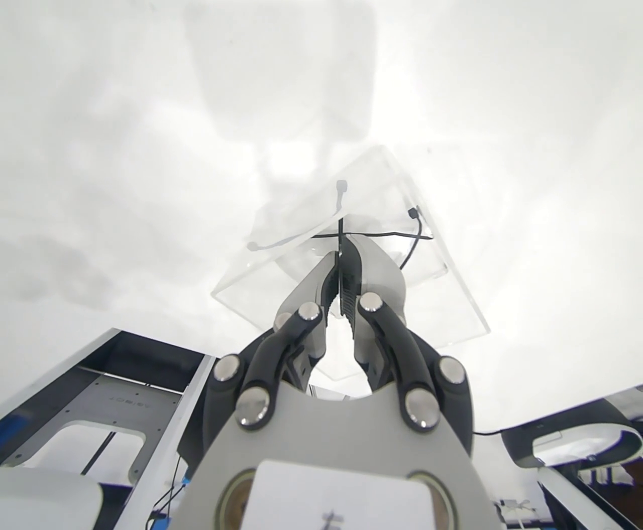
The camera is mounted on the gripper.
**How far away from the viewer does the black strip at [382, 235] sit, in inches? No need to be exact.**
~5 inches.

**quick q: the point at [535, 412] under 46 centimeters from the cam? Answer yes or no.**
Yes.

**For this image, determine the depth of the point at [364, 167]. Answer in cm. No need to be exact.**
~11 centimeters.

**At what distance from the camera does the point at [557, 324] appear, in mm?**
~176 millimeters.

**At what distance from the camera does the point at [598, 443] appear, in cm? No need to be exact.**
~131 centimeters.

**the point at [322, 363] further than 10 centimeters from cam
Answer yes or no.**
Yes.

